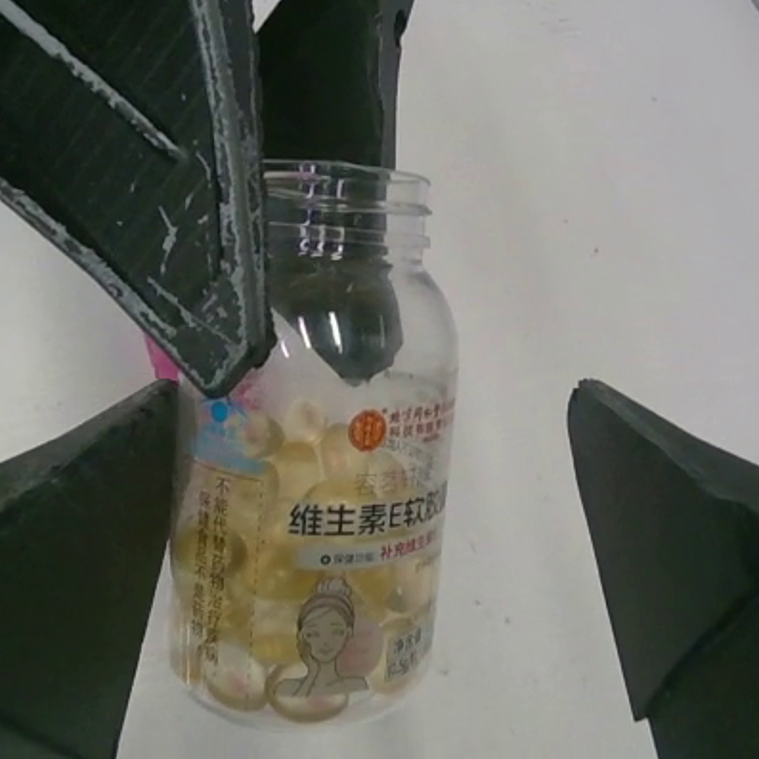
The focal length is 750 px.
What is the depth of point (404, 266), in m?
0.127
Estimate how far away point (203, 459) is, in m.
0.116
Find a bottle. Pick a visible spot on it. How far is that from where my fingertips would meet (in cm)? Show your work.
Where the fingertips would meet: pixel (380, 395), depth ≈ 14.9 cm
Bottle: pixel (314, 494), depth ≈ 11.1 cm
Ahead = object depth - fingertip depth = 11.1 - 14.9 = -3.8 cm
Right of the fingertips ≈ -0.9 cm
Down from the fingertips ≈ 1.0 cm
Straight-line distance = √(ahead² + right² + down²) = √((-3.8)² + (-0.9)² + 1.0²) = 4.0 cm
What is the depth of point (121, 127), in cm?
11.6
